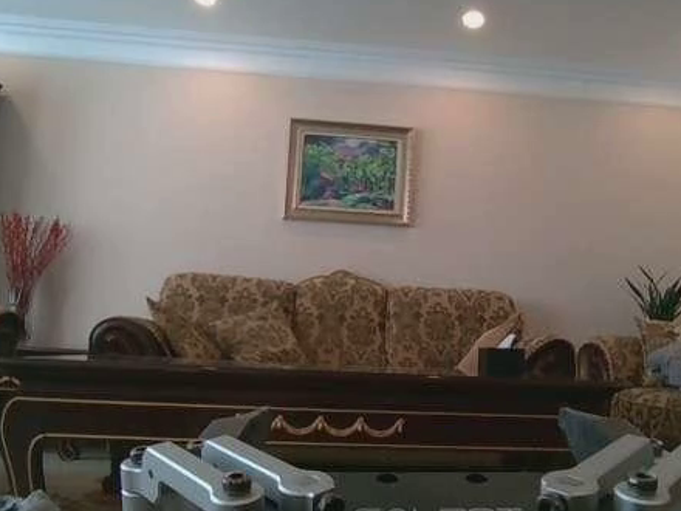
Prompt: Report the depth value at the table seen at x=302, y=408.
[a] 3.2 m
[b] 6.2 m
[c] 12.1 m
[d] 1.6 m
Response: d

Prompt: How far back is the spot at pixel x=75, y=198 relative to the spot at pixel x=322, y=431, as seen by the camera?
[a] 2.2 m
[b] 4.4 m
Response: a

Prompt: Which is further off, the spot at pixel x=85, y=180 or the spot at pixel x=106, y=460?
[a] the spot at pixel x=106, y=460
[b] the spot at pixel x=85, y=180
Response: b

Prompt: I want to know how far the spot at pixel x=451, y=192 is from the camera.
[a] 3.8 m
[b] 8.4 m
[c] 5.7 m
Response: a

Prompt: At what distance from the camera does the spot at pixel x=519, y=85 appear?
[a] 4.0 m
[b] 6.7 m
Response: a

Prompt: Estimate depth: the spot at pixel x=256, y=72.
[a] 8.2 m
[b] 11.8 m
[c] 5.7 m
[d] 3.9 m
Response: d

